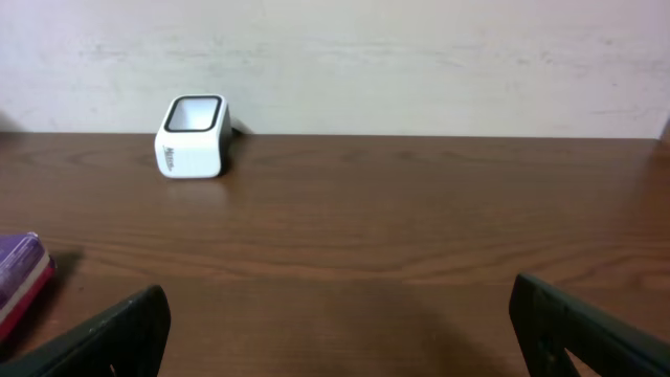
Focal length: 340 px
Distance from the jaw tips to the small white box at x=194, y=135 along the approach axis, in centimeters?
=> approx. 37 centimeters
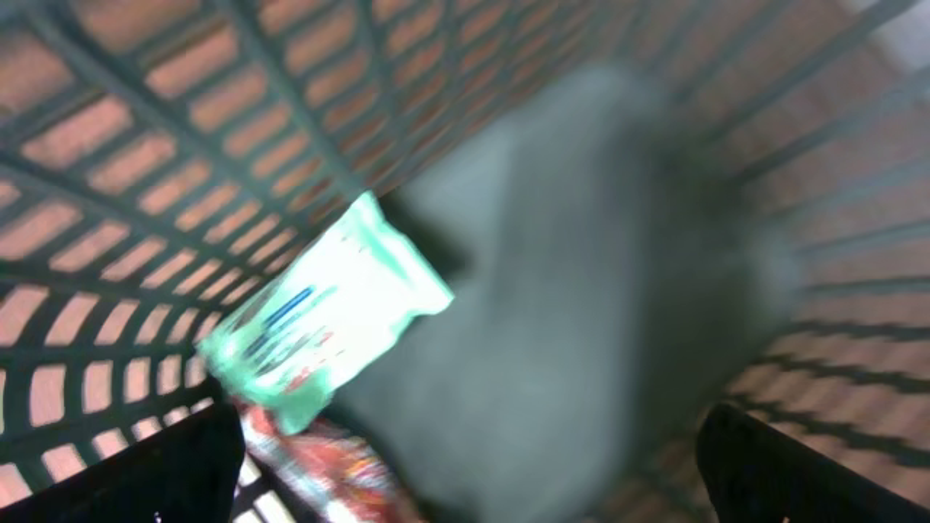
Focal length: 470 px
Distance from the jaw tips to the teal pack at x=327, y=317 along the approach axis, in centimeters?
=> approx. 14 centimeters
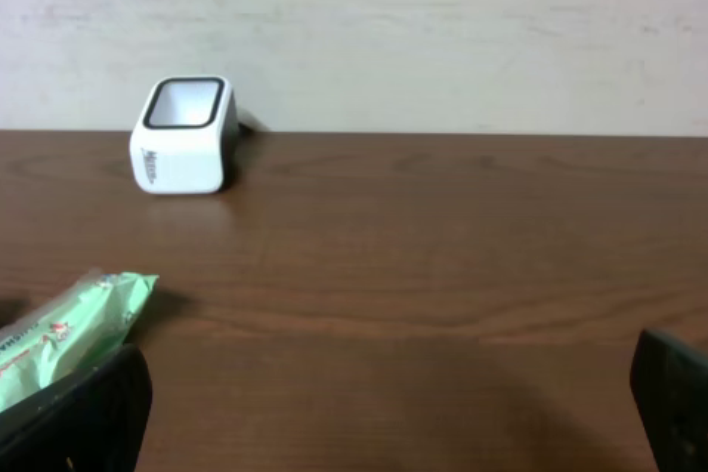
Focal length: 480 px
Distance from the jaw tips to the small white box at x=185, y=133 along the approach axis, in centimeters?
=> approx. 37 centimeters
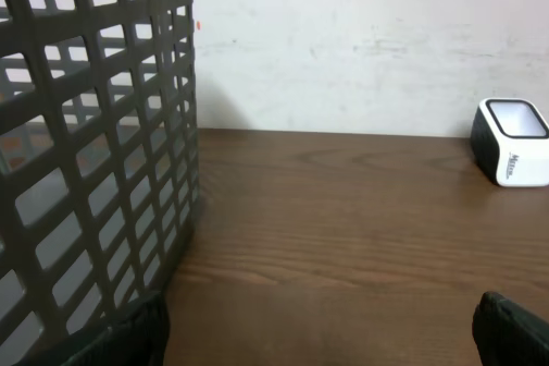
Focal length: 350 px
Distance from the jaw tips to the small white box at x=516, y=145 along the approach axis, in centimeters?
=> approx. 36 centimeters
